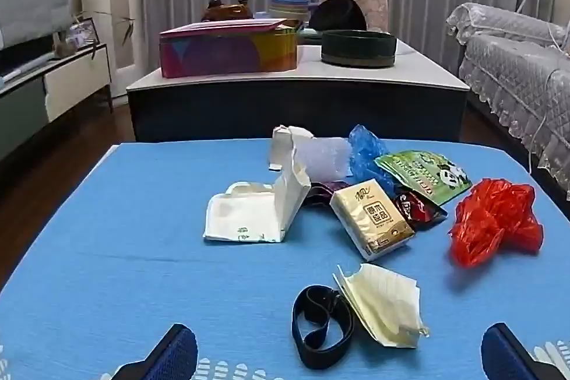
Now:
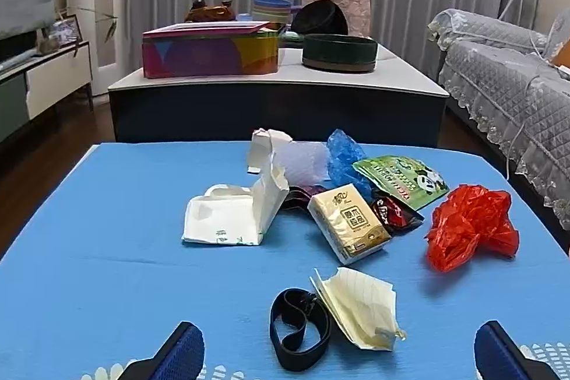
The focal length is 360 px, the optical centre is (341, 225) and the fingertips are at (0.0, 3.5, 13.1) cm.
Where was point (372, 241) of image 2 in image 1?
[395, 237]
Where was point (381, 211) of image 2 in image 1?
[404, 207]
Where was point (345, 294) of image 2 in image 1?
[369, 290]
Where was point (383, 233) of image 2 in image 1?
[406, 228]
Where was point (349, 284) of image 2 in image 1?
[372, 281]
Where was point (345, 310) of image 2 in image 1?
[368, 307]
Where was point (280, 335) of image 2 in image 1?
[303, 332]
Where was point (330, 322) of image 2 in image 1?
[353, 319]
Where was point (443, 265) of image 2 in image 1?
[468, 260]
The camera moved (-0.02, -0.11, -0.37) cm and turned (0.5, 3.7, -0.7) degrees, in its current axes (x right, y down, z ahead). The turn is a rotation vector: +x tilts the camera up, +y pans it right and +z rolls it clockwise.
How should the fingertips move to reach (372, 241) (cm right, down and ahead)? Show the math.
In image 1: (395, 237)
Lens distortion: small
Without the rotation = (395, 237) rotated by (-0.5, -3.7, 0.7) degrees = (371, 241)
Shift in x = 371 − 372 = -1 px, too small to triangulate
Estimated depth ≈ 34.6 cm
Right of the camera = (x − centre x) × depth ÷ focal length = (372 − 341) × 34.6 ÷ 360 = 3.0 cm
Down from the camera = (y − centre y) × depth ÷ focal length = (241 − 225) × 34.6 ÷ 360 = 1.5 cm
Offset = (right, down, depth) − fingertips = (3.0, 1.5, 34.6) − (0.0, 3.5, 13.1) = (3.0, -2.0, 21.5) cm
Between the fingers? no
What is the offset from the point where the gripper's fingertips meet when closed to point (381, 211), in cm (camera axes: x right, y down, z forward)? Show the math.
In image 1: (404, 207)
Lens distortion: small
Without the rotation = (404, 207) rotated by (-0.5, -3.7, 0.7) degrees = (380, 211)
Shift in x = 380 − 381 = -1 px, too small to triangulate
Estimated depth ≈ 38.8 cm
Right of the camera = (x − centre x) × depth ÷ focal length = (381 − 341) × 38.8 ÷ 360 = 4.3 cm
Down from the camera = (y − centre y) × depth ÷ focal length = (211 − 225) × 38.8 ÷ 360 = -1.5 cm
Offset = (right, down, depth) − fingertips = (4.3, -1.5, 38.8) − (0.0, 3.5, 13.1) = (4.3, -5.0, 25.7) cm
Between the fingers? no
